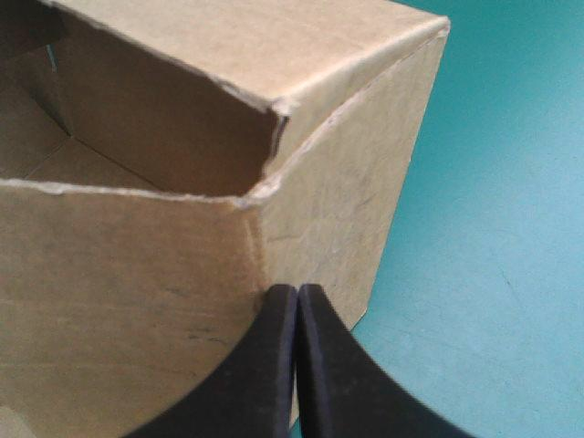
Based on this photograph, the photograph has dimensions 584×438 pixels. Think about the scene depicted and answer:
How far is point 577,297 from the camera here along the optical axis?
26.9 centimetres

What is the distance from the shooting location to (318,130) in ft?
0.386

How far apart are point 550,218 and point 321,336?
26.2cm

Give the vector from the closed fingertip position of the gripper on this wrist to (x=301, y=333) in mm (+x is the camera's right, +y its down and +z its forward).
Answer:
(1, -3, -25)

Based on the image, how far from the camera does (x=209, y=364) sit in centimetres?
13.4

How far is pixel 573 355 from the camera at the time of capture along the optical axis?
254 millimetres

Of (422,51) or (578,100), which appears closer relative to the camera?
(422,51)

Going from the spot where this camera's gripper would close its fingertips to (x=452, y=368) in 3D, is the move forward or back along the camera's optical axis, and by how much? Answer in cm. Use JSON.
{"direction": "forward", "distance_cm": 13.5}

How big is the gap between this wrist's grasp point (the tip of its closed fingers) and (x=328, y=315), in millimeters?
25

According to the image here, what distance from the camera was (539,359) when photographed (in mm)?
255

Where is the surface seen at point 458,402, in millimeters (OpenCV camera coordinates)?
(92, 112, 249)

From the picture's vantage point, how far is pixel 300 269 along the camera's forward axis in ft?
0.459

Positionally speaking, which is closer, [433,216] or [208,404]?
[208,404]

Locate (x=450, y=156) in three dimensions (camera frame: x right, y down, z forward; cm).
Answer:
(11.5, -3.0, 32.8)

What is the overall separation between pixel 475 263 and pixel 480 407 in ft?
0.275

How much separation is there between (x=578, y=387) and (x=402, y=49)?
219 mm

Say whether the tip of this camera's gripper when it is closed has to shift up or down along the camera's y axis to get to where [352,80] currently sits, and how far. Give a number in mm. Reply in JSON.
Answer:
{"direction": "up", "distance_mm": 64}

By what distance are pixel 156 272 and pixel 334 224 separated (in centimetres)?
6.2

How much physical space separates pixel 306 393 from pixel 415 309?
20.4 centimetres

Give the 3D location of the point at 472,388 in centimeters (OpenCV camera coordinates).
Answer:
(10.0, 10.5, 25.2)

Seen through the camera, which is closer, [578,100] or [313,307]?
[313,307]

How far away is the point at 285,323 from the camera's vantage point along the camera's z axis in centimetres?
9.5

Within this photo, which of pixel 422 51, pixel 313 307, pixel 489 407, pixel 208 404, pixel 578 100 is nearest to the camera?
pixel 208 404

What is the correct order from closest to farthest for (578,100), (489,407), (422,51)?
(422,51) < (489,407) < (578,100)

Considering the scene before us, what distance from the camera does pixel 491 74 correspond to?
1.187ft

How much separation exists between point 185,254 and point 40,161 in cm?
24.2

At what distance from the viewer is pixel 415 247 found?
0.295 metres
